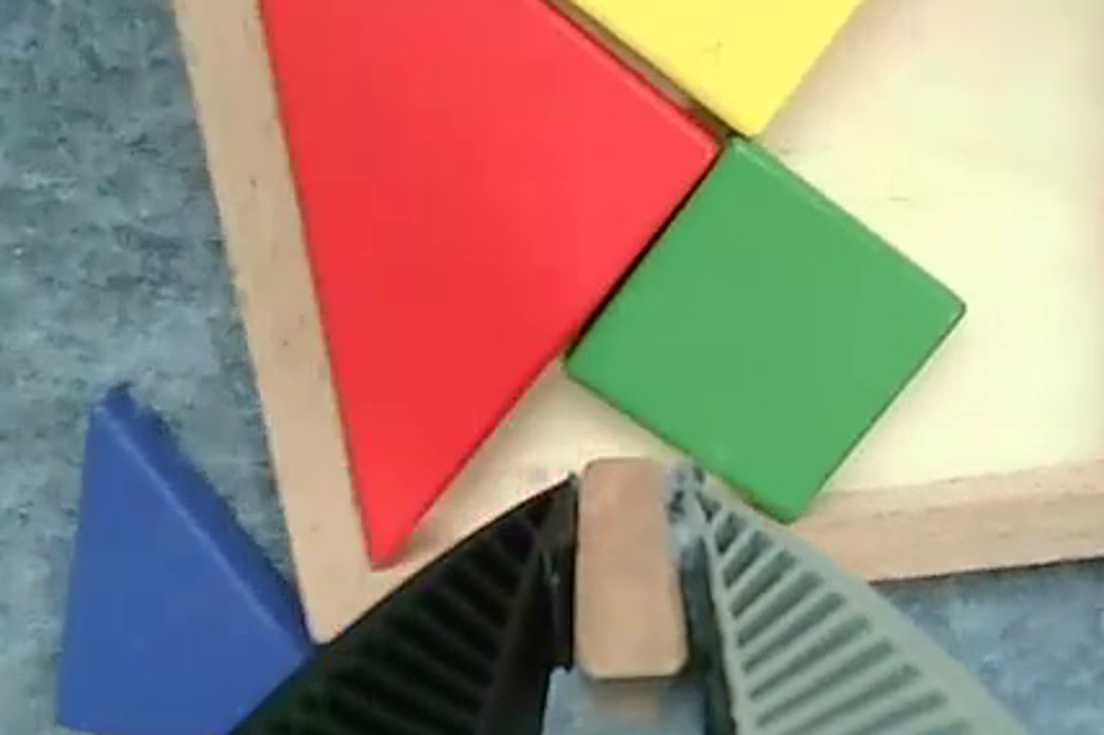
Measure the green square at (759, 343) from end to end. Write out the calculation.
True size: about 3.5 cm
Edges: (681, 448), (852, 219)
Size in pixels = sqrt((852 - 681)^2 + (448 - 219)^2) = 286 px
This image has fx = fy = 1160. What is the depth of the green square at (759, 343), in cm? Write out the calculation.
Distance from the camera = focal length * true size / size in pixels = 1160 * 3.5 / 286 = 14.2 cm
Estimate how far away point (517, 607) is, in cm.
10.9
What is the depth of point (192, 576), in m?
0.149
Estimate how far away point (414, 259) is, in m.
0.138
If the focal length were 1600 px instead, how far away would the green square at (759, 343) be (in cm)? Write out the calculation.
Distance from the camera = focal length * true size / size in pixels = 1600 * 3.5 / 286 = 19.6 cm
